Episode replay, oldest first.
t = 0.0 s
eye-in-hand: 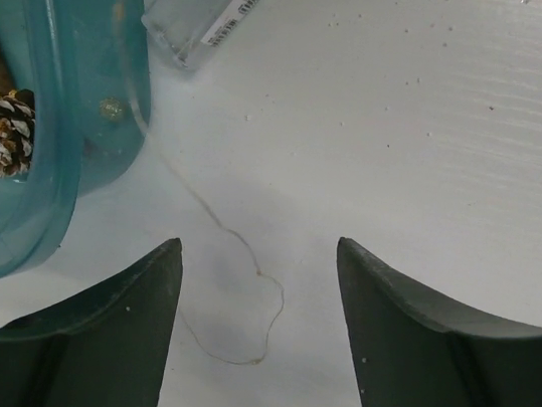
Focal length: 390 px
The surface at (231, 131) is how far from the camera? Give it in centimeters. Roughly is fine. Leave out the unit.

20

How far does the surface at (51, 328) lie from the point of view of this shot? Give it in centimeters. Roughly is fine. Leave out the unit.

7

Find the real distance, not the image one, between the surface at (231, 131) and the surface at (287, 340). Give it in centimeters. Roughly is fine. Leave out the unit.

11

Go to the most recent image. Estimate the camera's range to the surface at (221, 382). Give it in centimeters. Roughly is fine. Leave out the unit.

23

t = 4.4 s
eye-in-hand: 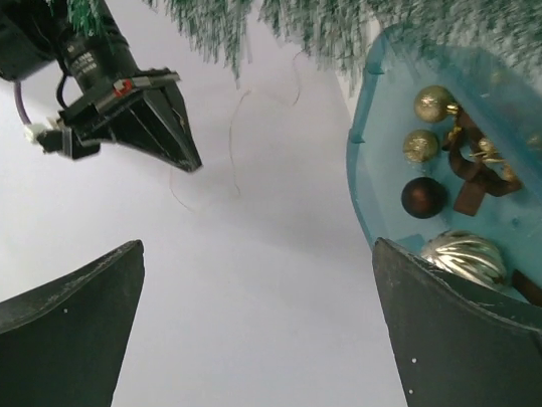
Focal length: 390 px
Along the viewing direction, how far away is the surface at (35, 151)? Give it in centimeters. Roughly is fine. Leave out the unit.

64

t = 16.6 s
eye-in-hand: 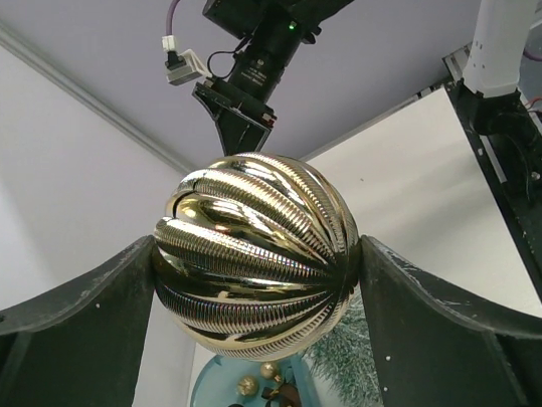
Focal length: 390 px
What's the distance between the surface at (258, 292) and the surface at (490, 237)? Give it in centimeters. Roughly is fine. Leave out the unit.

60

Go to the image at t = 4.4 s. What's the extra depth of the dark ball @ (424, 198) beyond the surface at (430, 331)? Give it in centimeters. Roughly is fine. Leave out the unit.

33

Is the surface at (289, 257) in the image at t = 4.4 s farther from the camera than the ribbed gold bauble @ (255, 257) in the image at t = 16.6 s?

yep

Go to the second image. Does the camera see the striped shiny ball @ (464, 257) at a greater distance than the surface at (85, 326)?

yep

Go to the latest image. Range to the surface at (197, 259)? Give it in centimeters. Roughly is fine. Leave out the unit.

12

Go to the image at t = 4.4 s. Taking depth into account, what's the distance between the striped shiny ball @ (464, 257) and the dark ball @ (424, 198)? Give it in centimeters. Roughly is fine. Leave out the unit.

10

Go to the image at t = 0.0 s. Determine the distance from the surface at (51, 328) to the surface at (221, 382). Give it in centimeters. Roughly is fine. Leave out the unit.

18

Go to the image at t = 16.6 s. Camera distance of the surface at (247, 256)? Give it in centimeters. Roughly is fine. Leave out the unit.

12

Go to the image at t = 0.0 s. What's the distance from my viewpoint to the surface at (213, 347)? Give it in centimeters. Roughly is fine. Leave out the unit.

23

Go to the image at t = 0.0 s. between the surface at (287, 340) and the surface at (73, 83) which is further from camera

surface at (287, 340)

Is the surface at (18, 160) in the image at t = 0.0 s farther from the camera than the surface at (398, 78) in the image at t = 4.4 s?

nope

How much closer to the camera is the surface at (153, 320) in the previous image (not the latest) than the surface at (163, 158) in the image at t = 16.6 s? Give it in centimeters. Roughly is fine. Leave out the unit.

55

